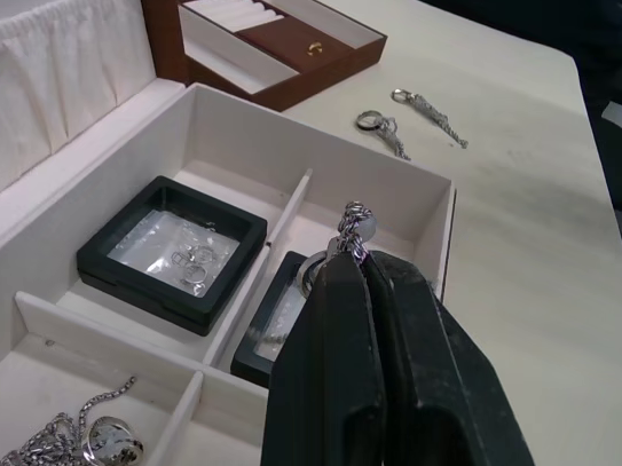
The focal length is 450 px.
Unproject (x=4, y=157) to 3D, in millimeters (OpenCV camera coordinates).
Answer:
(-123, -30, 181)

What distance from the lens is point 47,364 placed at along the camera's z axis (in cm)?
18.4

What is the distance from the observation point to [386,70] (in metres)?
0.463

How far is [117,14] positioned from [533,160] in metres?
0.347

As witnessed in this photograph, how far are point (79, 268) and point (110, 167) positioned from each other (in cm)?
4.8

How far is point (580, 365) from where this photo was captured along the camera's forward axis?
0.819 feet

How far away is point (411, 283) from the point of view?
7.8 cm

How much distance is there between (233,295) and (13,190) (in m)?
0.105

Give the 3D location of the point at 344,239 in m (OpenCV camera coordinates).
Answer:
(0.008, 0.002, 0.107)

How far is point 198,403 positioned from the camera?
0.180 meters

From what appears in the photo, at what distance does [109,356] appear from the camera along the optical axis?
7.16 inches

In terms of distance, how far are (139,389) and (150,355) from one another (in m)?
0.022

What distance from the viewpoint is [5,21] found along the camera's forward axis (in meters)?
0.170

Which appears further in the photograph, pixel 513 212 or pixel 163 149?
pixel 513 212

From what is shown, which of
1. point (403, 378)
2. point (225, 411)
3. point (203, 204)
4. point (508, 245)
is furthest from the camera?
point (508, 245)

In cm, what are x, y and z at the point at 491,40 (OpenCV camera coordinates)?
(25.8, -27.4, 62.6)

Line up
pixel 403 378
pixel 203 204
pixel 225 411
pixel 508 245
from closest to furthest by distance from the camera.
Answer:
1. pixel 403 378
2. pixel 225 411
3. pixel 203 204
4. pixel 508 245

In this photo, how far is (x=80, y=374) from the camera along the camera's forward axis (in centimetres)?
18.4

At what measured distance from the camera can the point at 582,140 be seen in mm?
449

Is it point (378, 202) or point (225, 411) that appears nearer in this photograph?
point (225, 411)

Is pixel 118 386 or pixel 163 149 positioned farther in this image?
pixel 163 149

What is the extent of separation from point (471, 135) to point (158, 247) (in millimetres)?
300

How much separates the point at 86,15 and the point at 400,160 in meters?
0.169
